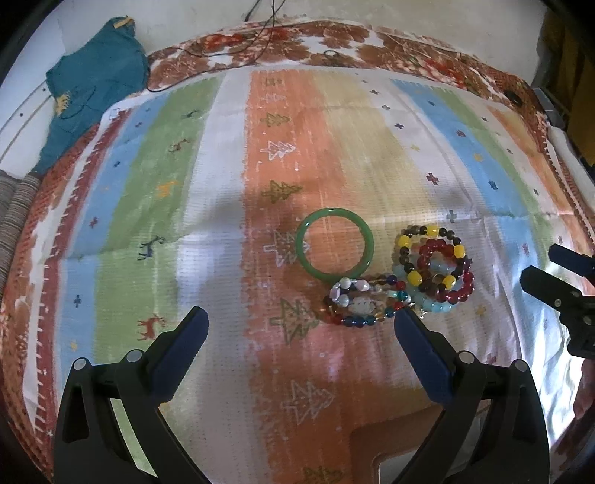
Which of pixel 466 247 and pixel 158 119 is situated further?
pixel 158 119

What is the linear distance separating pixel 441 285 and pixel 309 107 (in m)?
0.310

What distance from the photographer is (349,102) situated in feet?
1.068

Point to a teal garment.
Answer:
(97,81)

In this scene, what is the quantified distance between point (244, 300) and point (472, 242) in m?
0.255

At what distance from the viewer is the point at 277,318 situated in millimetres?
181

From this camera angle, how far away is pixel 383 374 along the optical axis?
0.162 meters

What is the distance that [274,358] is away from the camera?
165mm

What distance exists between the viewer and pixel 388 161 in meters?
0.262

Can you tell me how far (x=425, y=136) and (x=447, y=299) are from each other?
0.847ft

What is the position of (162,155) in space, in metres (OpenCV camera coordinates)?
(-0.200, -0.130, 0.266)

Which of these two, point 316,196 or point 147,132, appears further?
point 147,132

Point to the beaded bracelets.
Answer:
(433, 273)

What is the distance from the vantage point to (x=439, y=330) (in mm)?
176

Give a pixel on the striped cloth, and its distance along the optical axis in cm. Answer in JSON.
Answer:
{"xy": [208, 209], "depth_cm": 22.4}

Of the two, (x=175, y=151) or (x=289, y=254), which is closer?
(x=289, y=254)

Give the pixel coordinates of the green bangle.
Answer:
(333, 244)

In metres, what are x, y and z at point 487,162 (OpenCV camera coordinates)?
(0.329, -0.146, 0.284)

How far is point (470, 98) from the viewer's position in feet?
1.381

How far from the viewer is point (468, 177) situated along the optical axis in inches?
10.21

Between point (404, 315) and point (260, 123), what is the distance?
303 millimetres
